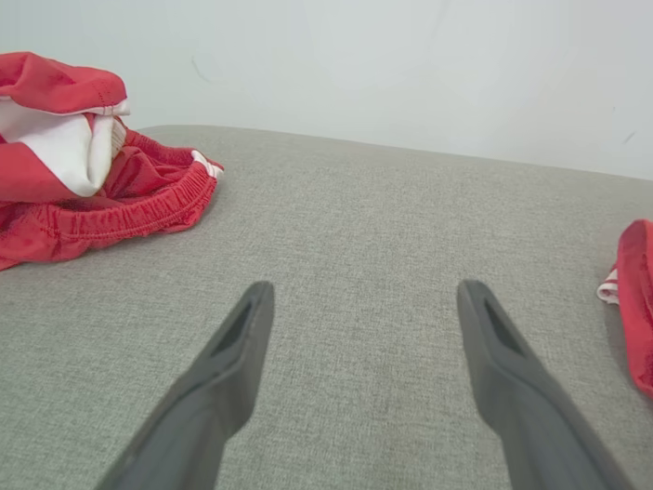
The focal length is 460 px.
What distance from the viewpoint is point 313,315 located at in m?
0.238

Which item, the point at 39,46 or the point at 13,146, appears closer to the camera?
the point at 13,146

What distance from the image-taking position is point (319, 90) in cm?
62.3

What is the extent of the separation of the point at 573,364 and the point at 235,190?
25.8cm

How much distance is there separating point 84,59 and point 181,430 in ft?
2.400

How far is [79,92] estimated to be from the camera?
27.9cm

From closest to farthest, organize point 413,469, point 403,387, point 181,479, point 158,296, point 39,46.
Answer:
point 181,479 → point 413,469 → point 403,387 → point 158,296 → point 39,46

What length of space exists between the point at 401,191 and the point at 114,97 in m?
0.207

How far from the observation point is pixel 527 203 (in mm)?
350

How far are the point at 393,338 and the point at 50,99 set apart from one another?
234mm

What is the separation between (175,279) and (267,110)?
1.440 ft

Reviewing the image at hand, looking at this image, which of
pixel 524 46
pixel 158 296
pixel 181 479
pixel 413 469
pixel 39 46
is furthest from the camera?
pixel 39 46

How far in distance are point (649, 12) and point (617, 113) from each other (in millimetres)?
116

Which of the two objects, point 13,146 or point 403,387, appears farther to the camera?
point 13,146

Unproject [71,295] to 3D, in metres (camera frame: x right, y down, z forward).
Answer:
(-0.141, 0.028, 0.253)

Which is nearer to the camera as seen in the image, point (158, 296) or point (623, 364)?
point (623, 364)

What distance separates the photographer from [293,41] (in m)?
0.600

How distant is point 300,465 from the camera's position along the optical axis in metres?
0.176

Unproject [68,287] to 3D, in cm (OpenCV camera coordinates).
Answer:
(-14.5, 2.4, 25.8)

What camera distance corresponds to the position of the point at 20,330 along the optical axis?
234 millimetres

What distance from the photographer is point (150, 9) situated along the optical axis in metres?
0.617

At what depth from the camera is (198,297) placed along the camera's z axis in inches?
9.81

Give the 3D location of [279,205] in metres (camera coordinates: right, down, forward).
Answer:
(-0.034, -0.028, 0.329)
